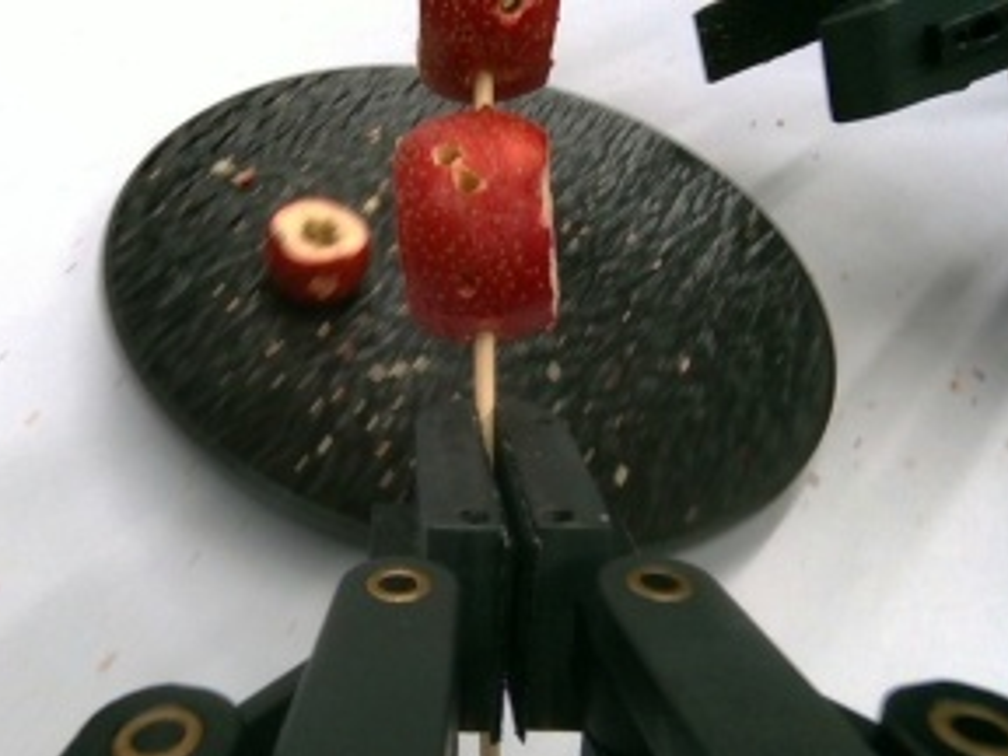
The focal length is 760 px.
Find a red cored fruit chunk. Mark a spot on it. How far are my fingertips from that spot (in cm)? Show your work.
Where the fingertips would meet: pixel (471, 471), depth ≈ 11.4 cm
Red cored fruit chunk: pixel (470, 169), depth ≈ 7.9 cm
Ahead = object depth - fingertip depth = 7.9 - 11.4 = -3.5 cm
Right of the fingertips ≈ -0.3 cm
Down from the fingertips ≈ -3.4 cm
Straight-line distance = √(ahead² + right² + down²) = √((-3.5)² + (-0.3)² + (-3.4)²) = 4.9 cm
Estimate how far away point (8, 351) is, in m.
0.204
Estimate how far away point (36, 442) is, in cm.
18.7
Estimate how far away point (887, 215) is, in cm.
30.6
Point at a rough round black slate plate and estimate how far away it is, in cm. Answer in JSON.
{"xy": [680, 365], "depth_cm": 21.7}
